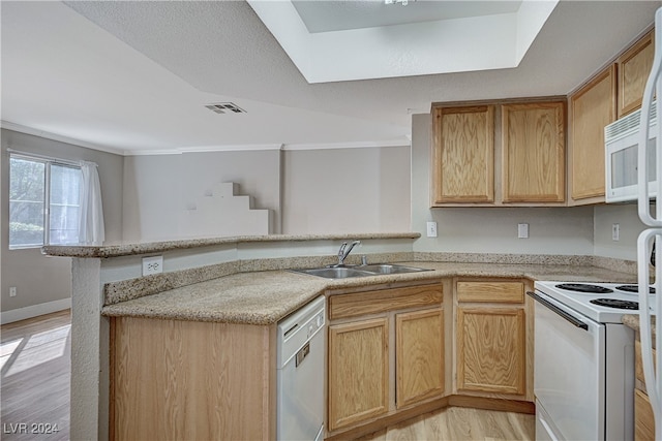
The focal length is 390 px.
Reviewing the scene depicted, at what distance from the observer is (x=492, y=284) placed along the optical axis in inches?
95.0

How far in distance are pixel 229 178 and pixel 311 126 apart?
74.3 inches

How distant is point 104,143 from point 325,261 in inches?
185

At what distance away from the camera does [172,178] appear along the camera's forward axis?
624cm

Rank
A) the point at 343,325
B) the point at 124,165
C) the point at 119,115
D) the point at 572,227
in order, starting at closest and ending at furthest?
the point at 343,325, the point at 572,227, the point at 119,115, the point at 124,165

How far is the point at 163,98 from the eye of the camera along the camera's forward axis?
3637 millimetres

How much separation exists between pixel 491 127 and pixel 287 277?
1.82m

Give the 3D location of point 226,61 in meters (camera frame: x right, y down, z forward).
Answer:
(-0.61, -0.92, 2.23)

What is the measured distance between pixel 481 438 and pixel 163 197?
18.7 feet

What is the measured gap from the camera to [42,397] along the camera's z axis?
256 cm

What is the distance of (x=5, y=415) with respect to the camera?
2.32 m

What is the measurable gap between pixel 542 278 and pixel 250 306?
1707mm

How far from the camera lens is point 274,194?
5766 mm

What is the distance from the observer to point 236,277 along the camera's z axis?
2127 millimetres

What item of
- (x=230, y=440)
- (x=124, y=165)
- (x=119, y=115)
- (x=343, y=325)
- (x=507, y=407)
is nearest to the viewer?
(x=230, y=440)

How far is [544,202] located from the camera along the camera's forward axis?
2.68m

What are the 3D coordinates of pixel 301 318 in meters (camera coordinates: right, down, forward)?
(-0.12, 0.39, 1.55)

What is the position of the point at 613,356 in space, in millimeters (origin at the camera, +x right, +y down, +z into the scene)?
(991, 478, 1350)

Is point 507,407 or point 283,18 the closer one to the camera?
point 283,18

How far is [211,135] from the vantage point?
17.1 ft

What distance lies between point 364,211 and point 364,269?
305cm

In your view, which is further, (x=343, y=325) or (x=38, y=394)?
(x=38, y=394)
